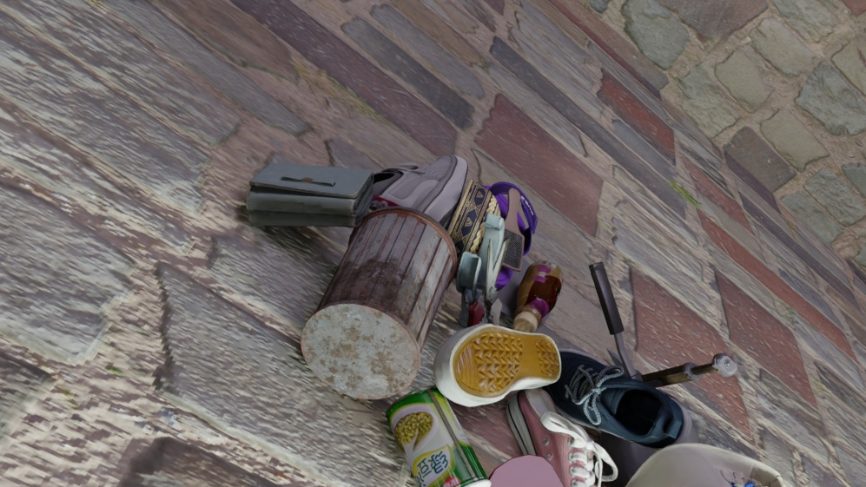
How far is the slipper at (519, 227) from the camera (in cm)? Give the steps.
Opposite edges: (495, 182), (503, 287)
Physical size parallel to the image plane ~ 15.9 cm
Apparent size = sqrt((503 - 495)**2 + (287 - 182)**2) = 105 px
Focal length ~ 800 px
Distance = focal length * physical size / apparent size = 800 * 15.9 / 105 = 121.1 cm
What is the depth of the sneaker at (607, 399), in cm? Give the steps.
Opposite edges: (545, 388), (680, 440)
Physical size parallel to the image plane ~ 18.0 cm
Apparent size = sqrt((680 - 545)**2 + (440 - 388)**2) = 145 px
Distance = focal length * physical size / apparent size = 800 * 18.0 / 145 = 99.3 cm
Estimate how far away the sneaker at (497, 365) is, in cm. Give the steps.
Opposite edges: (434, 377), (556, 346)
Physical size parallel to the image plane ~ 14.6 cm
Apparent size = sqrt((556 - 434)**2 + (377 - 346)**2) = 126 px
Distance = focal length * physical size / apparent size = 800 * 14.6 / 126 = 92.7 cm
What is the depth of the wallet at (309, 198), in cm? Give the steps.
Opposite edges: (248, 193), (371, 196)
Physical size parallel to the image plane ~ 14.3 cm
Apparent size = sqrt((371 - 248)**2 + (196 - 193)**2) = 123 px
Distance = focal length * physical size / apparent size = 800 * 14.3 / 123 = 93.0 cm
